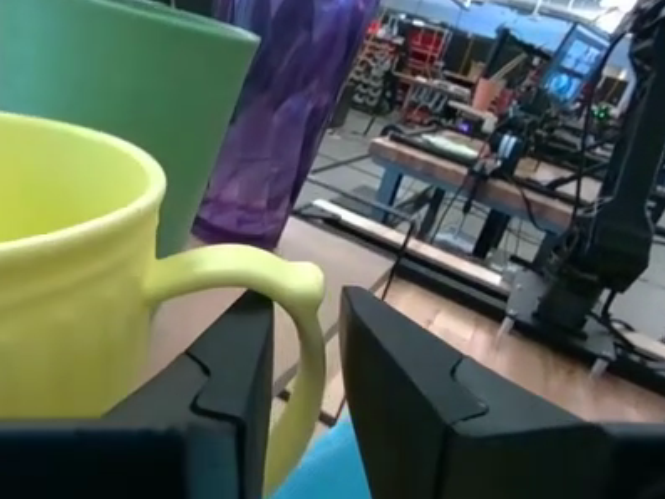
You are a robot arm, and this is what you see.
1. To grab the green cup, should the operator jog the gripper to the left or right, as seen in the camera image?
left
2. To slide the green cup to the horizontal centre of the photo, which way should it move, right or left?
right
